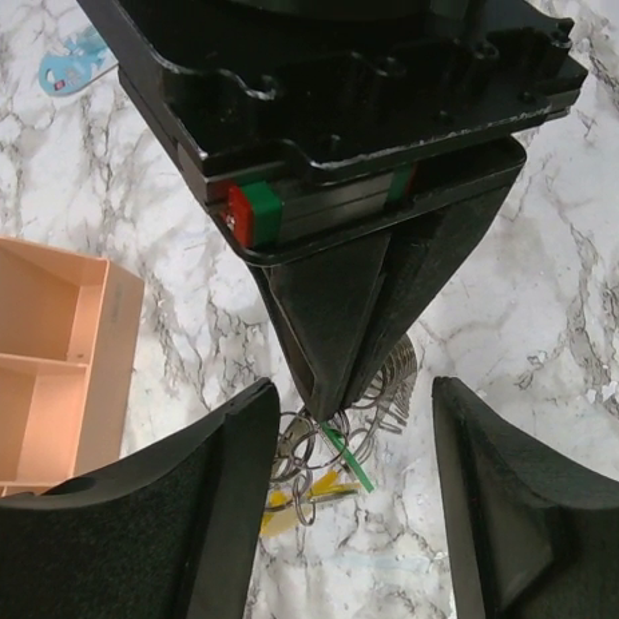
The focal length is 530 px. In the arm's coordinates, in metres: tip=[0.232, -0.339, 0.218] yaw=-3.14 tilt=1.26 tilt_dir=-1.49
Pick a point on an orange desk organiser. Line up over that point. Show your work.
Orange desk organiser: pixel (76, 313)
Where the gripper would land: (355, 389)
Gap right in the picture ≈ -0.293 m
Gap up in the picture ≈ 0.129 m
Picture right, in the arm's axes = (cos(yaw), sin(yaw)) = (cos(-3.14), sin(-3.14)) = (-1.000, -0.002)
Picture up, in the arm's axes = (-sin(yaw), cos(yaw)) = (0.002, -1.000)
Move = gap right × picture right + gap up × picture up = -0.293 × (-1.000, -0.002) + 0.129 × (0.002, -1.000) = (0.293, -0.128) m
Target = tip + move = (0.232, -0.339) + (0.293, -0.128) = (0.525, -0.467) m
Distance to move = √(0.293² + (-0.128)²) = 0.320 m
Already lined up (within 0.02 m)? 0.320 ≥ 0.02, so no
